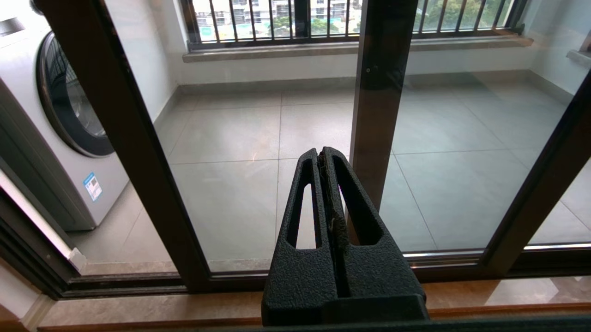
Q1. Tell me which of the surface at x=97, y=251 and the surface at x=238, y=290 is more distant from the lens.
A1. the surface at x=97, y=251

Q2. Estimate the distance from the camera to the surface at x=237, y=275.
A2. 93.6 cm

Q3. How far back from the lens is the surface at x=392, y=93?
A3. 53.8 cm

Q4. The surface at x=392, y=93 to the surface at x=462, y=242, how far?
A4. 55.1 cm

